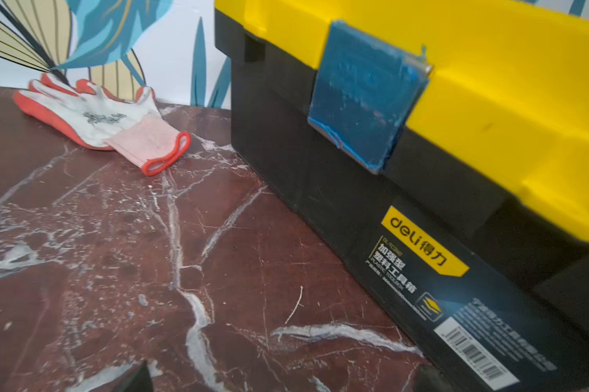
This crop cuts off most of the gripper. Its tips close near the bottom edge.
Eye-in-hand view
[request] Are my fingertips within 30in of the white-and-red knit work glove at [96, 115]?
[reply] Yes.
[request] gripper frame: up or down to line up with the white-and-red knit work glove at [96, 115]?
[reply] Up.
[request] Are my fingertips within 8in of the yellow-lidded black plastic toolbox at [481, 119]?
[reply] Yes.
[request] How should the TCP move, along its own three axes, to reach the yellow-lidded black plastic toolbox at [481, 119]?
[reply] 3.2in right, 3.0in up and 2.1in forward.
